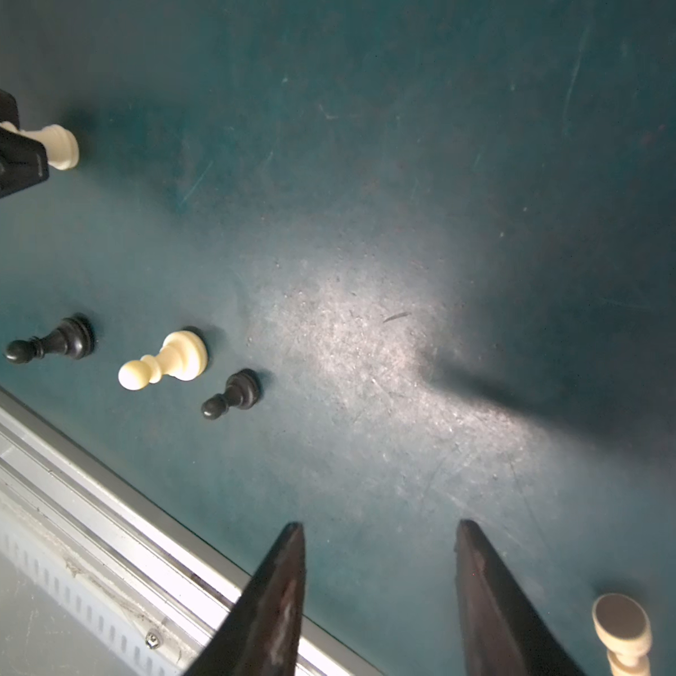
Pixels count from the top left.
To face the cream pawn located at (x=166, y=361) head-on, the hand should translate 88mm to the left and 4mm up.
Taken left-right from the claw, the aluminium rail located at (x=84, y=468) is located 177mm to the left.
The approach-axis offset between the TCP and the cream pawn located at (x=166, y=361) is 79mm.
